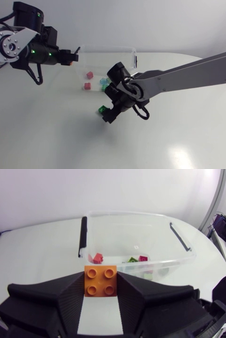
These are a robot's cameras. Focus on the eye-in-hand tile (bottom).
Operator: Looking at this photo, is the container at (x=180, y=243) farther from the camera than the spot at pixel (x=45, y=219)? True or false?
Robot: false
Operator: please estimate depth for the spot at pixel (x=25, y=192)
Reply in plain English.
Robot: The range from the camera to the spot at pixel (x=25, y=192) is 32.3 centimeters.
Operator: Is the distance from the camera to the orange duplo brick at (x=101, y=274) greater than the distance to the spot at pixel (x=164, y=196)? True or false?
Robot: false
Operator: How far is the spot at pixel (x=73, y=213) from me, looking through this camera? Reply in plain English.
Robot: The spot at pixel (x=73, y=213) lies at roughly 52.6 centimeters from the camera.
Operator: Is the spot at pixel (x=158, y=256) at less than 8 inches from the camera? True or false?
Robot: false
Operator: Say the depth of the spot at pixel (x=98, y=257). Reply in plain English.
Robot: The spot at pixel (x=98, y=257) is at a depth of 35.2 centimeters.
